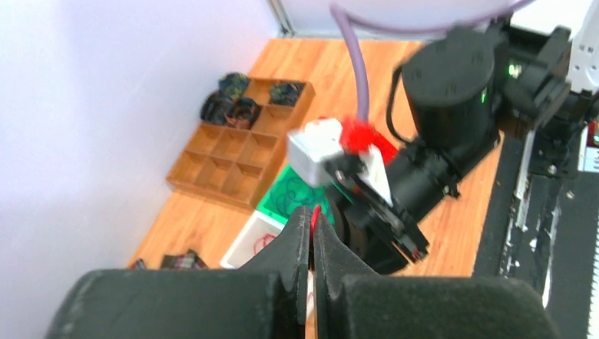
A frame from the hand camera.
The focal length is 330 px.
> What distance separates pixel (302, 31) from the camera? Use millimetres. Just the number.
1086
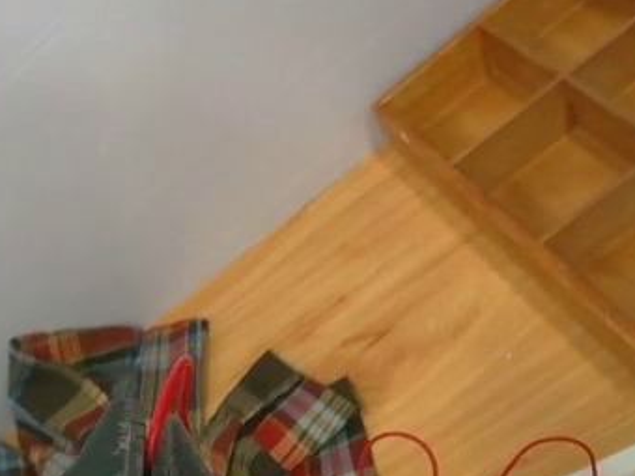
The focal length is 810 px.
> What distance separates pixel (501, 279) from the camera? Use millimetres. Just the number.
531
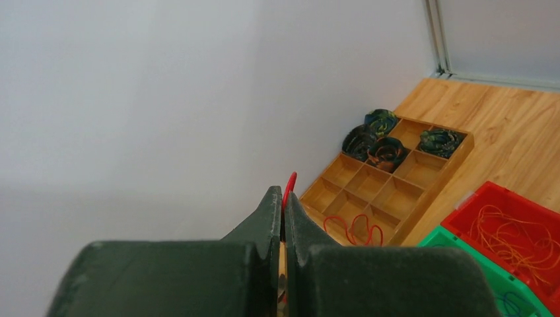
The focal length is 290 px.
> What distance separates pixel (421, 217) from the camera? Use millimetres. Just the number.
600
